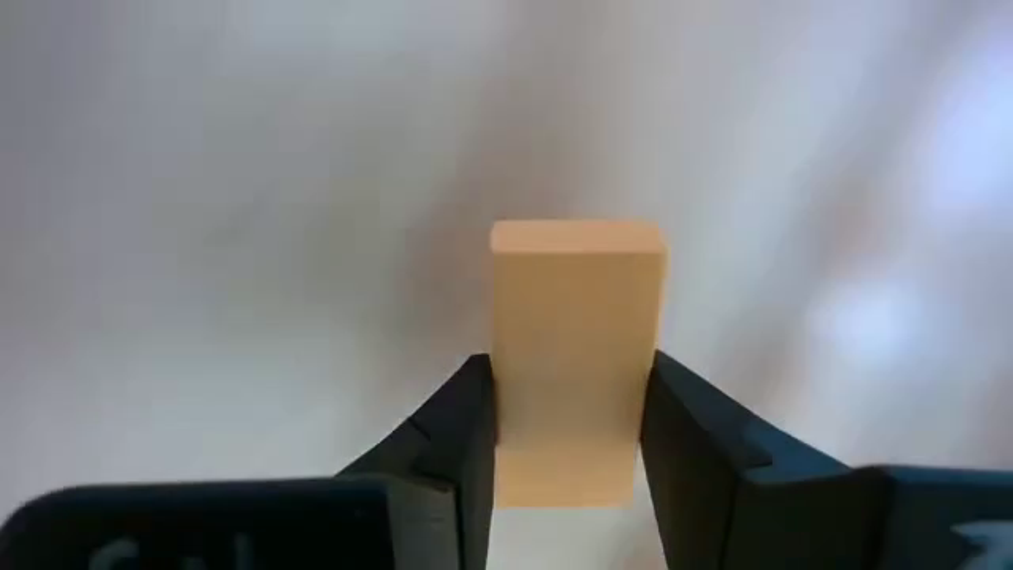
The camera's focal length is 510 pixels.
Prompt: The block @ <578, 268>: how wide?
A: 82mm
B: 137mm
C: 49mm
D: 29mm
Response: D

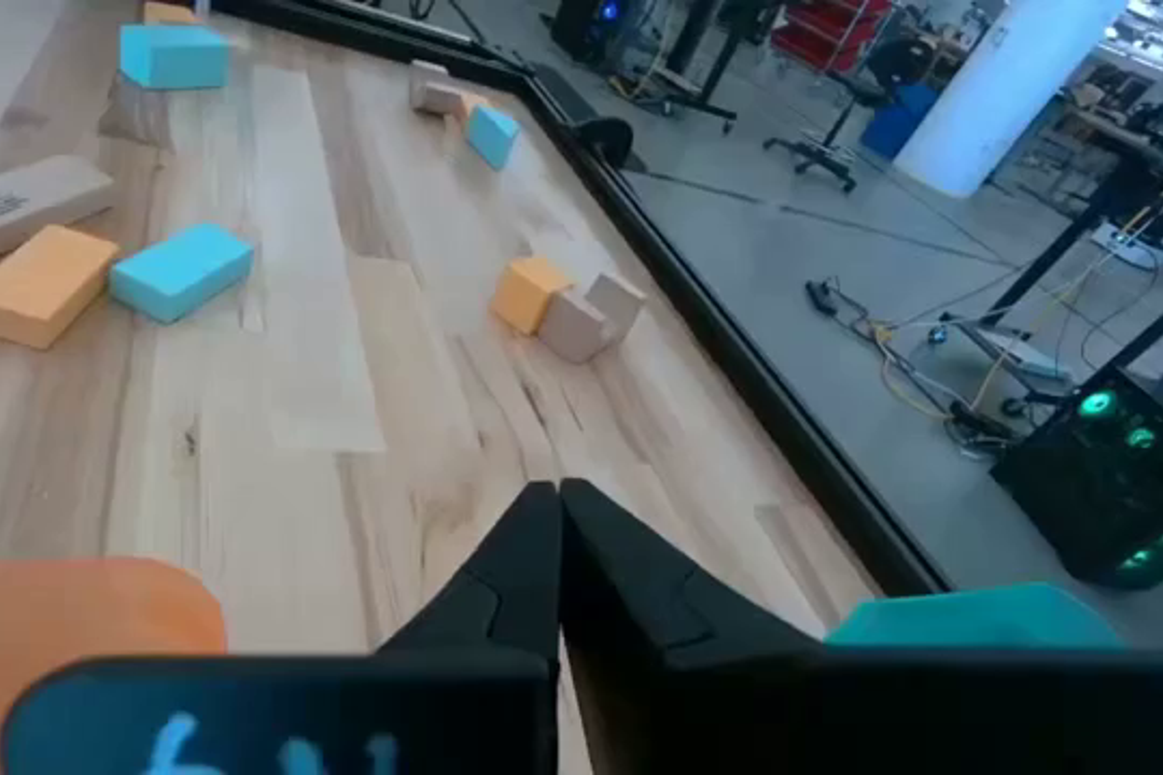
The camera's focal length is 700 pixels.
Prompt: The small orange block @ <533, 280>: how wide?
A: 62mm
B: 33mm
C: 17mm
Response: B

